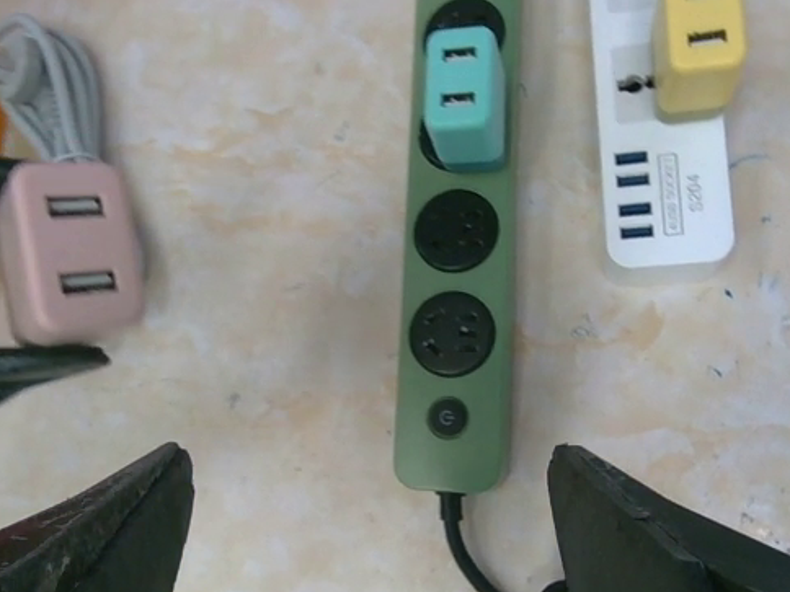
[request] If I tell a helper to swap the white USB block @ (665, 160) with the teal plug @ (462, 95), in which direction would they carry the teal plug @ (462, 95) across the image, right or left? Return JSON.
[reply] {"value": "right"}
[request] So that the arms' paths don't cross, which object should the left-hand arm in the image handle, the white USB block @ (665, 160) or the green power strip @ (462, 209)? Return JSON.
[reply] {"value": "the green power strip"}
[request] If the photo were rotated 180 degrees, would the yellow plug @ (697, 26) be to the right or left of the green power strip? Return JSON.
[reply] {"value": "left"}
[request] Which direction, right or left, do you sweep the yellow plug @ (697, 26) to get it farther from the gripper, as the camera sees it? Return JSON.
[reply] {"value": "right"}
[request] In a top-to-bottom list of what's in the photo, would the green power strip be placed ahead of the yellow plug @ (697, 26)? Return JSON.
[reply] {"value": "no"}
